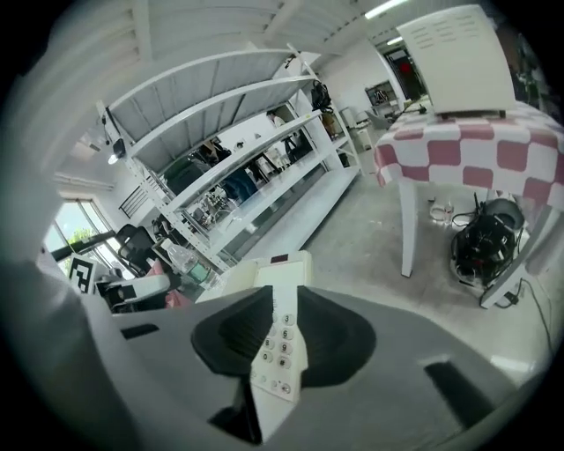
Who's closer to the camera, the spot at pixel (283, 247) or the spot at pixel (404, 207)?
spot at pixel (404, 207)
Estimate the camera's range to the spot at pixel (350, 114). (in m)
3.52
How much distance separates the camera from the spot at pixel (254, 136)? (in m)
4.14
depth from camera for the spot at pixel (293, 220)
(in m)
1.48
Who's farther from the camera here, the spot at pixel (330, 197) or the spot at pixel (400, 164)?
spot at pixel (330, 197)
